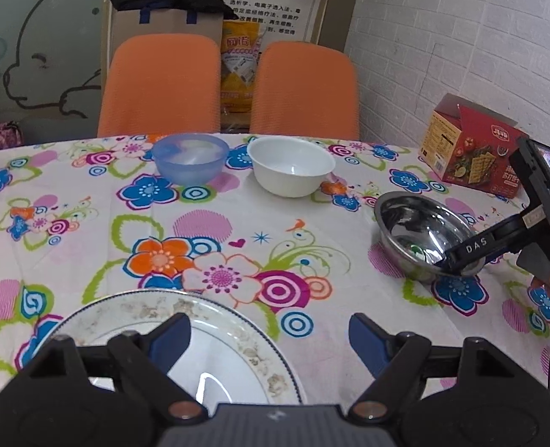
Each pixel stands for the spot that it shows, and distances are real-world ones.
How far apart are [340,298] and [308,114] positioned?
2.674 feet

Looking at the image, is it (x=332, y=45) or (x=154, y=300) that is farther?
(x=332, y=45)

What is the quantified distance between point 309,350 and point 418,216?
226 millimetres

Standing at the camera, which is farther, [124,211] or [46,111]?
[46,111]

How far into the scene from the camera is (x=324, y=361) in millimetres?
228

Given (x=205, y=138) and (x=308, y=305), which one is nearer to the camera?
(x=308, y=305)

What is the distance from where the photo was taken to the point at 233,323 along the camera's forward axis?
20.4 cm

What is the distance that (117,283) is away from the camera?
0.834ft

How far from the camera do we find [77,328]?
0.176m

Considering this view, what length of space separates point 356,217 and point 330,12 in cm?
126.3

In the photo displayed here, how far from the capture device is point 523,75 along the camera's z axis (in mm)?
509

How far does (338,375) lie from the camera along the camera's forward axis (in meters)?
0.219

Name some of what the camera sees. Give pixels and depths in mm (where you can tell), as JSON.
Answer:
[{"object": "blue bowl", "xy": [190, 158]}, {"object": "white bowl", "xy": [291, 165]}, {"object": "red box", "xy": [477, 151], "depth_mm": 505}, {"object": "desk", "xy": [58, 256], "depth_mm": 263}]

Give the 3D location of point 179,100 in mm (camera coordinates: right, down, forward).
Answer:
(-277, -357, 836)

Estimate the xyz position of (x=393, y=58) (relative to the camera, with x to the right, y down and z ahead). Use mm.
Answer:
(431, -614, 993)

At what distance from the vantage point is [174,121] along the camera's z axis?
85.4 centimetres

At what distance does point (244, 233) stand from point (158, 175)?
0.162 meters

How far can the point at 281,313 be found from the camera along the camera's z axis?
26.0 centimetres
